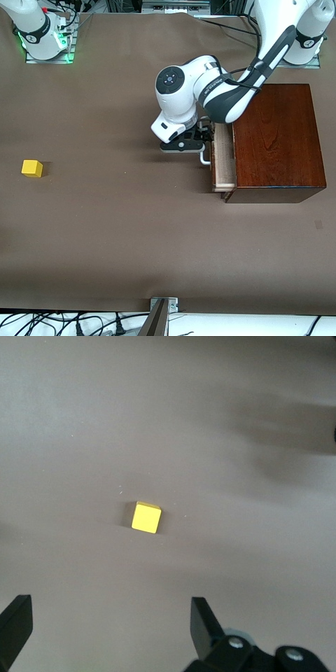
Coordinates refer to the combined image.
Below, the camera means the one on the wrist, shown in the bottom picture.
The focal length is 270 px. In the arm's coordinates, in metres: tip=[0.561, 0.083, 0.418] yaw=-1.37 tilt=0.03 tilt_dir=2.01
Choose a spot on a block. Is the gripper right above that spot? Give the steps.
Block: pixel (146, 518)
Spot straight below the gripper: (129, 508)
Offset right in the image ≈ 0.034 m
Offset up in the image ≈ -0.013 m
Image right, in the arm's axes = (cos(yaw), sin(yaw)) = (cos(-1.37), sin(-1.37)) = (0.199, -0.980)
Image up, in the arm's axes = (-sin(yaw), cos(yaw)) = (0.980, 0.199)
Move = offset right · image right + offset up · image up = 0.034 · (0.199, -0.980) + (-0.013) · (0.980, 0.199) = (-0.006, -0.036) m
New position = tip + move = (0.561, 0.083) + (-0.006, -0.036) = (0.555, 0.047) m
Length of the move = √((-0.006)² + (-0.036)²) = 0.036 m
Lined up (within 0.02 m)? 0.036 ≥ 0.02, so no
